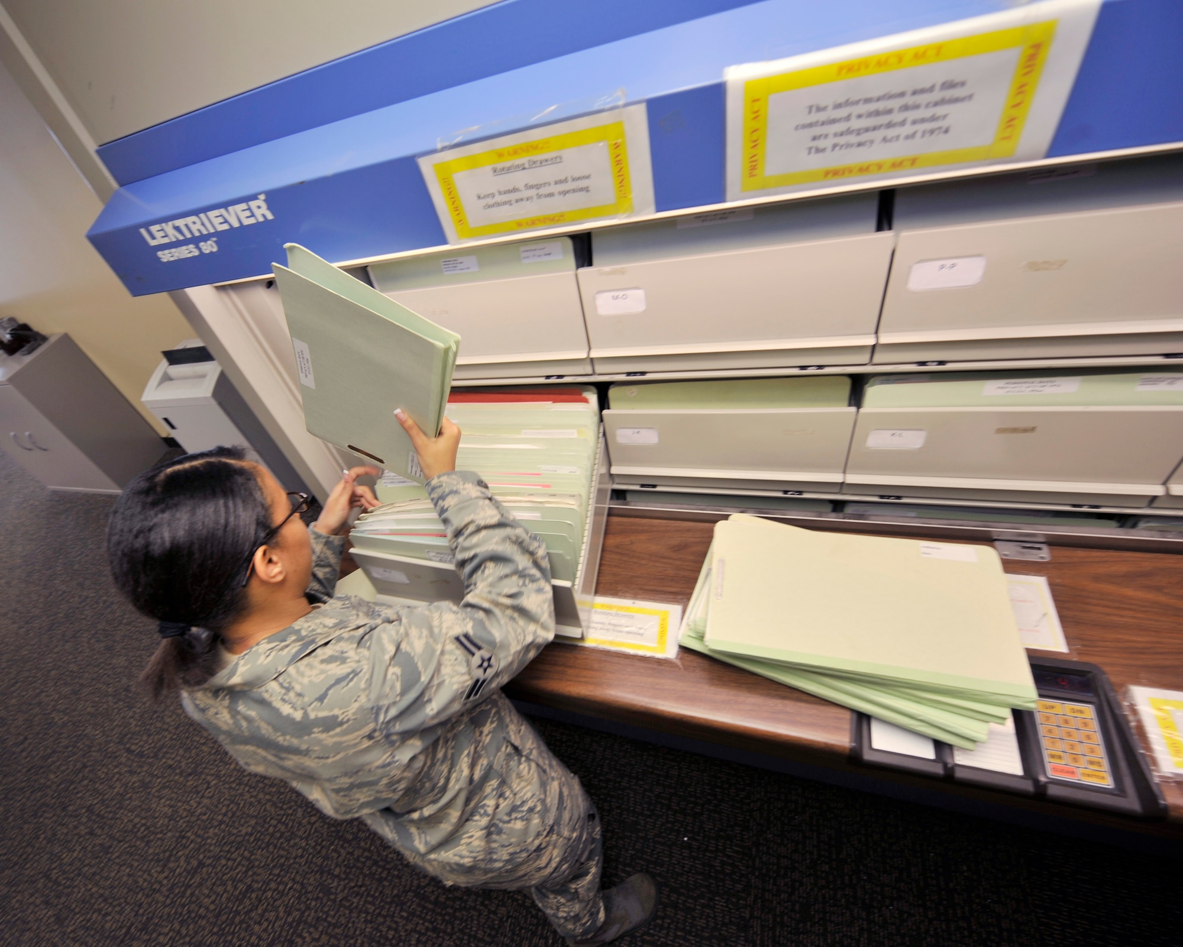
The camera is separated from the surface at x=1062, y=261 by 55.3 cm.
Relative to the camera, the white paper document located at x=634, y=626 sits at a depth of 80.3 cm.
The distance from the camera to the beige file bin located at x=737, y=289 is 63.8 cm.
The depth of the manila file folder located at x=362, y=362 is 63.2 cm.
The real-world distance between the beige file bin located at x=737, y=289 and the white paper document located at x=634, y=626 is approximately 42.8 cm.
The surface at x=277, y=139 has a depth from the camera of 74.0 cm.
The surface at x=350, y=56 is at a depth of 65.9 cm.
